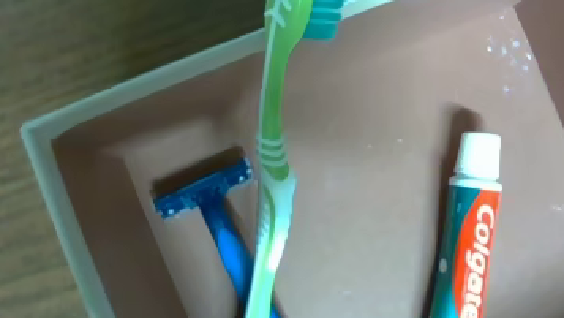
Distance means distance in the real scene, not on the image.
[INFO] point <94, 223> distance from point <169, 114>: 51 mm
[INFO] closest to lens, point <228, 271> or point <94, 223>: point <94, 223>
[INFO] deeper object, point <169, 114> vs point <15, 227>: point <15, 227>
[INFO] camera range to point <528, 236>: 221 mm
[INFO] point-to-point distance point <15, 227>–point <528, 236>: 219 mm
[INFO] camera range to point <348, 163>: 219 mm
